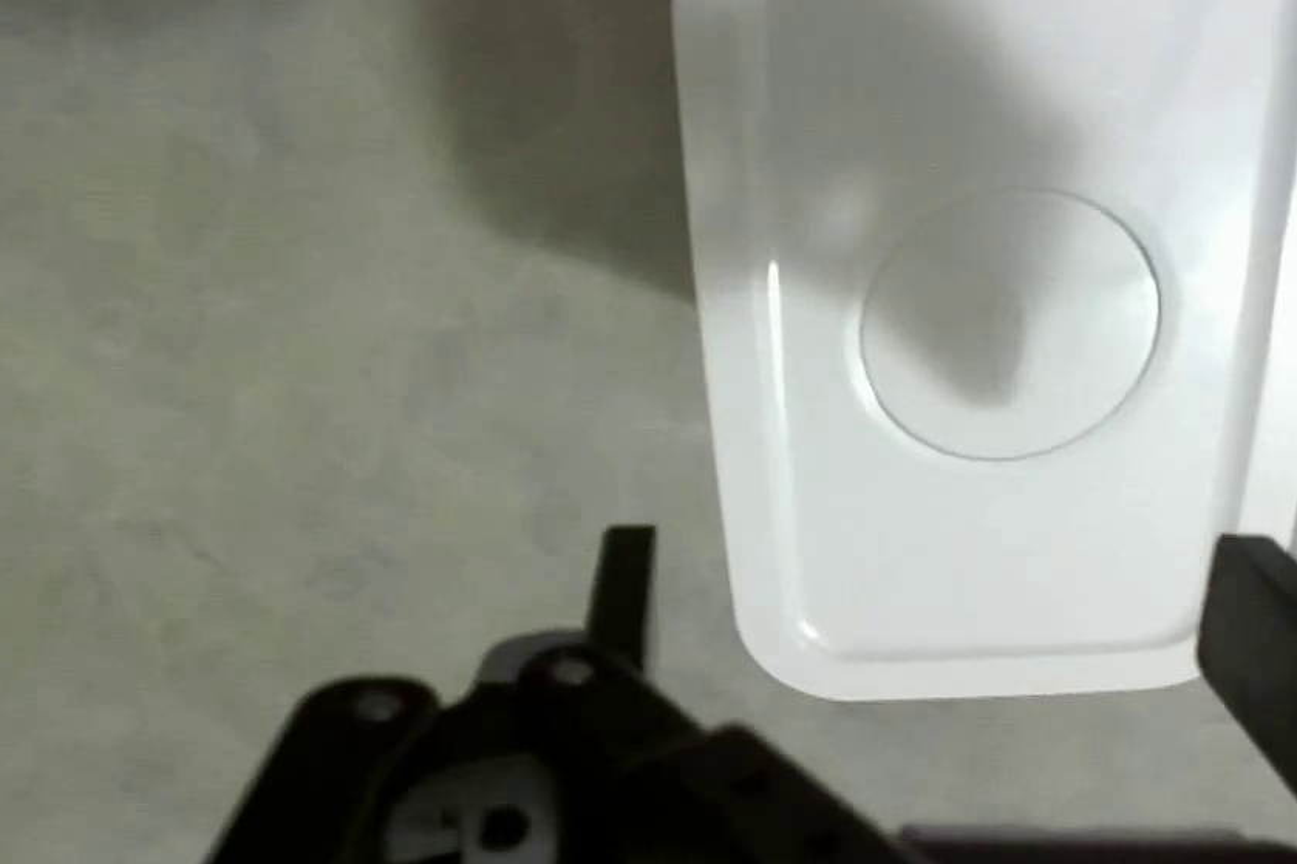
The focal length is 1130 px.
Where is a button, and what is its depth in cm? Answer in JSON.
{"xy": [1039, 337], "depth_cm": 19.7}
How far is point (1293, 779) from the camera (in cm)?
13.7
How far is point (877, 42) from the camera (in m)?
0.175
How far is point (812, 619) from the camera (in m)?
0.228
